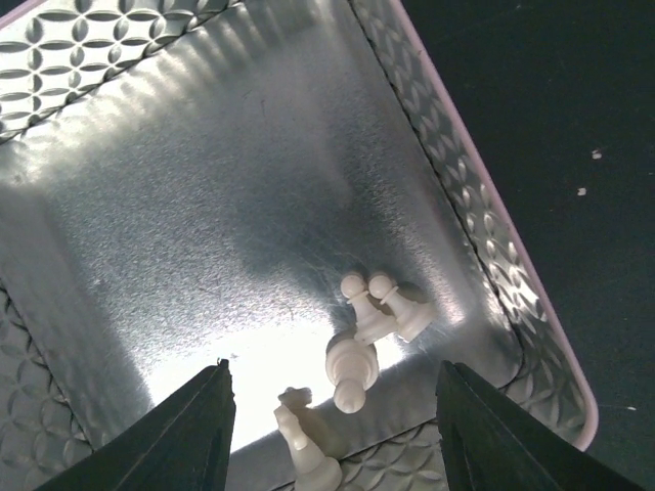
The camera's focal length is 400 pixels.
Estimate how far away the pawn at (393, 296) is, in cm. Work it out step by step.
True size ≈ 2.5 cm
Edges: (373, 276), (425, 328)
Apparent size = sqrt((425 - 373)^2 + (328 - 276)^2) = 74 px
Depth = focal length * true size / apparent size = 400 * 2.5 / 74 = 13.5 cm
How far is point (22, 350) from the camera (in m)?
0.152
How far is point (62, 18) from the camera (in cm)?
11.3
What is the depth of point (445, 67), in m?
0.143
